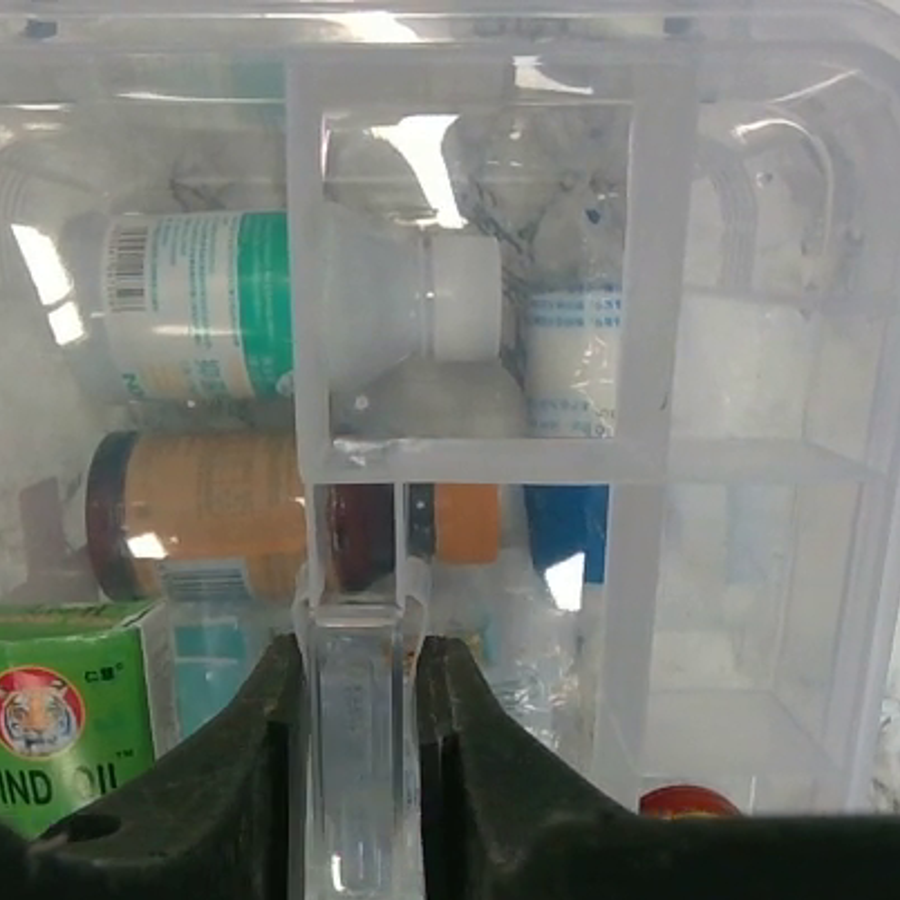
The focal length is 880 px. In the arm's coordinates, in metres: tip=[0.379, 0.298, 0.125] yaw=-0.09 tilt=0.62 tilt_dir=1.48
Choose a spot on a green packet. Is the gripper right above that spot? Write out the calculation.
Green packet: at (57, 692)
Where the gripper would land: (372, 638)
Gap right in the picture ≈ -0.046 m
Gap up in the picture ≈ 0.001 m
Picture right, in the arm's axes = (cos(yaw), sin(yaw)) = (cos(-0.09), sin(-0.09)) = (0.996, -0.090)
Picture up, in the arm's axes = (-sin(yaw), cos(yaw)) = (0.090, 0.996)
Move = gap right × picture right + gap up × picture up = -0.046 × (0.996, -0.090) + 0.001 × (0.090, 0.996) = (-0.046, 0.005) m
New position = tip + move = (0.379, 0.298) + (-0.046, 0.005) = (0.333, 0.303) m
Distance to move = √((-0.046)² + 0.005²) = 0.046 m
Lined up (within 0.02 m)? 0.046 ≥ 0.02, so no
